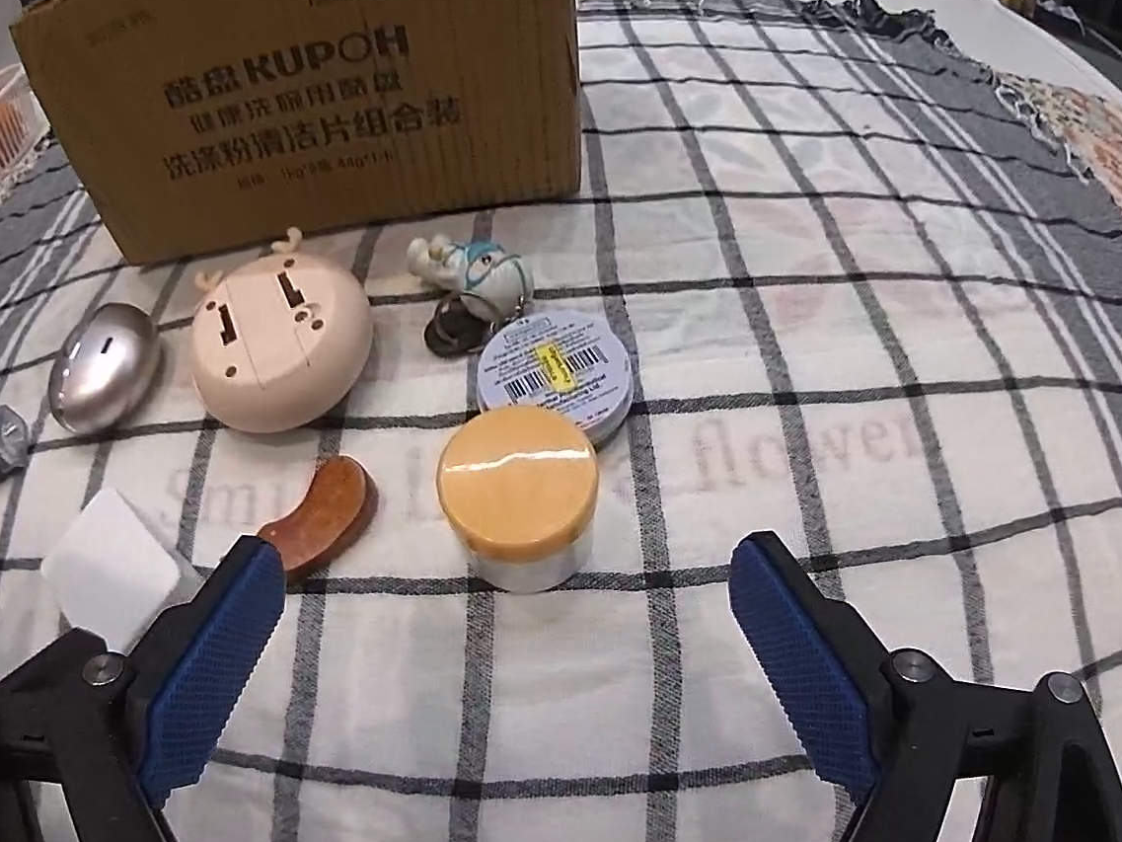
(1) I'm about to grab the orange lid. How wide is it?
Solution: 3.9 centimetres
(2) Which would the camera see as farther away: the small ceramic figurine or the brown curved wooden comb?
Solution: the small ceramic figurine
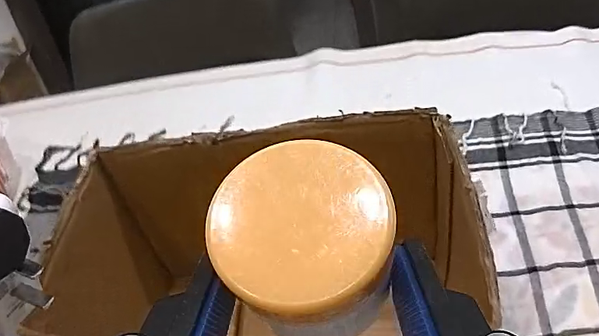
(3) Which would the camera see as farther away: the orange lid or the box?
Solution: the box
